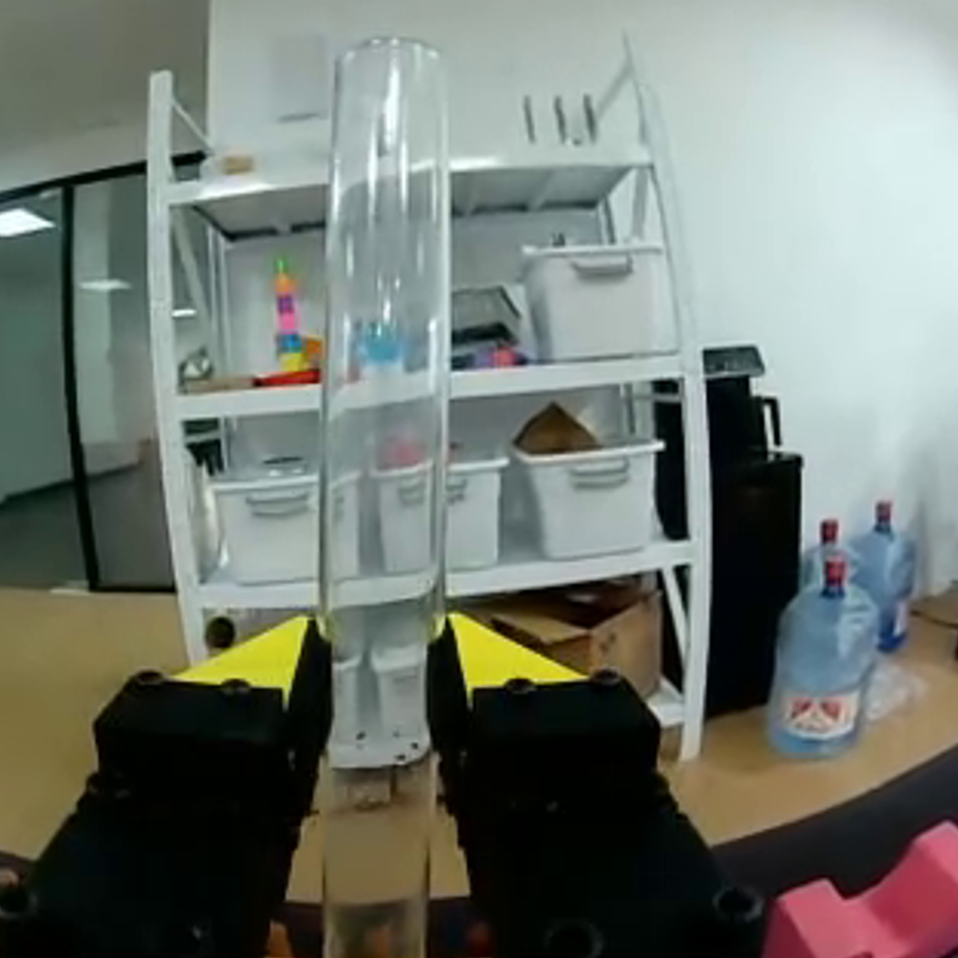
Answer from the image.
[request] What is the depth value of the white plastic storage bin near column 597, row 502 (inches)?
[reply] 50.6 inches.
